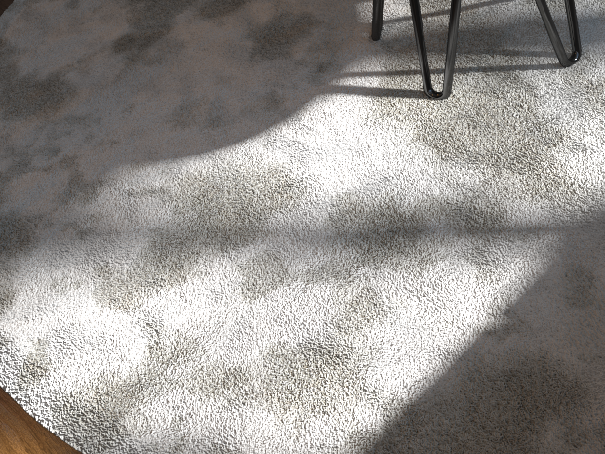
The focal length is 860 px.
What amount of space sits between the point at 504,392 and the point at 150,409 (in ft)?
1.98

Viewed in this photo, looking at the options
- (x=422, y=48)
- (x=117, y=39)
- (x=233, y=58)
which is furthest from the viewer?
(x=117, y=39)

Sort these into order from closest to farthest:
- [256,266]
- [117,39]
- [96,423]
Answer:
[96,423] < [256,266] < [117,39]

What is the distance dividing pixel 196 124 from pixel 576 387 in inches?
43.1

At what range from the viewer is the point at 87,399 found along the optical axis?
1.55 metres

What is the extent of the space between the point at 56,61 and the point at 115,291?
2.98 ft

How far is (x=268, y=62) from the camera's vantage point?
2.13m

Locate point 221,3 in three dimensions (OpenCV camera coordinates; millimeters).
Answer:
(-215, -597, 2380)

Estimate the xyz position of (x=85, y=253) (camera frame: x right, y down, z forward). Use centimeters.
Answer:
(-44, 6, 182)

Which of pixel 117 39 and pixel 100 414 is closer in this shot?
pixel 100 414

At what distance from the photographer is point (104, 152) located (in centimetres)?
204

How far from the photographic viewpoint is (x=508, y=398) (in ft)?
4.36

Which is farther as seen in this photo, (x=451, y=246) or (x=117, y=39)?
(x=117, y=39)

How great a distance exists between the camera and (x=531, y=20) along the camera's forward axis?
6.51ft

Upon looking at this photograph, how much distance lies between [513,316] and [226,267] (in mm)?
568

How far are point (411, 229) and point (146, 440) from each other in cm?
61

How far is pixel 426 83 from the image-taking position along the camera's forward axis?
1.87 m

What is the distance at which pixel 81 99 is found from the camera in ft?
7.31

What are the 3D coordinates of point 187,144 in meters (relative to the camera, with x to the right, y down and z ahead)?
(-0.26, -0.19, 1.99)

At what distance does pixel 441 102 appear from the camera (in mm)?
1867

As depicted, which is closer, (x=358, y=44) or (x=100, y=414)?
(x=100, y=414)

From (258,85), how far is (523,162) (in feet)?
2.30

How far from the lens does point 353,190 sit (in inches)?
68.6
